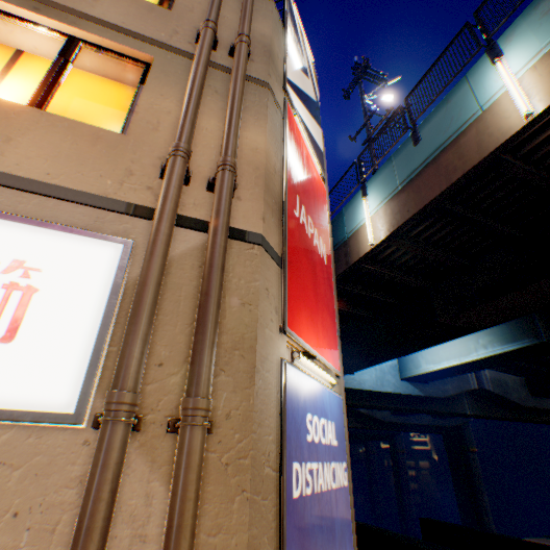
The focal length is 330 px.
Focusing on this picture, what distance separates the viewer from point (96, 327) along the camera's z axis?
261 cm

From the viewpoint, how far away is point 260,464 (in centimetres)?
301

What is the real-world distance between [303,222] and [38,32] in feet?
15.0

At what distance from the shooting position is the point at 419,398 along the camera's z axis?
22030 millimetres

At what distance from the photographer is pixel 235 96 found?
4.26 metres

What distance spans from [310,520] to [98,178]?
4248 mm

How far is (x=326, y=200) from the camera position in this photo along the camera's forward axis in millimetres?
7879

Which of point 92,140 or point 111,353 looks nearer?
point 111,353

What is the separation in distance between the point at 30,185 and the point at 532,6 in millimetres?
9699

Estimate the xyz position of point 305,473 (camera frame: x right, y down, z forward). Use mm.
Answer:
(331, 2148, 3768)

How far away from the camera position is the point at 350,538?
492 centimetres

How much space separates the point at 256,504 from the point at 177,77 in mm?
5126

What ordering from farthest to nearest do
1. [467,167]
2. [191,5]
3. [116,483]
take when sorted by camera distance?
[467,167]
[191,5]
[116,483]

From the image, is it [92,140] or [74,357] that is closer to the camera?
[74,357]

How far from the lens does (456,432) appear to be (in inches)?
1600

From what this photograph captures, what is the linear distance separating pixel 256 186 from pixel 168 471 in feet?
10.3

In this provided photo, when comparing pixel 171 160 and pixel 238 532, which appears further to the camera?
pixel 171 160

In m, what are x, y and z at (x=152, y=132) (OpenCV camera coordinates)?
(-1.50, -1.75, 3.95)

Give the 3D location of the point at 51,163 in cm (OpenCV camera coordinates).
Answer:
(-228, -115, 329)

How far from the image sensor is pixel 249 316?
11.2 feet

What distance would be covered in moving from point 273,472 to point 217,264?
2006mm

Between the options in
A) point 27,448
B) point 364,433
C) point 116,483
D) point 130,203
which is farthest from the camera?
point 364,433

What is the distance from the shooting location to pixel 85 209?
322cm
